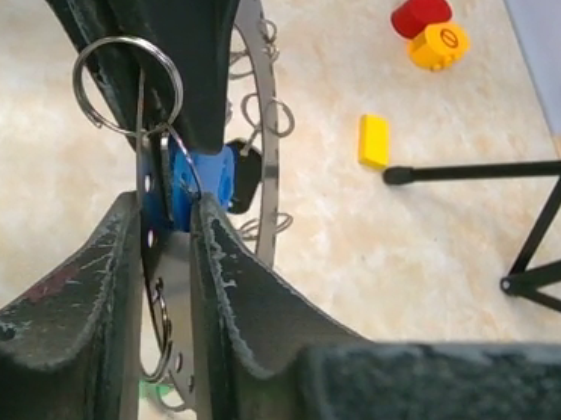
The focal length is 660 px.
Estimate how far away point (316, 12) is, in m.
0.682
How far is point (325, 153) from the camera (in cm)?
60.5
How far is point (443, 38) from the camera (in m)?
0.702
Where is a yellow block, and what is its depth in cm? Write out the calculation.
Position in the image: (375, 130)
Opposite edges: (373, 115), (373, 168)
Size in the image = 168 - 115 = 53 px
True size ≈ 5.3 cm
Distance = focal length * true size / size in the image = 660 * 5.3 / 53 = 66.0 cm
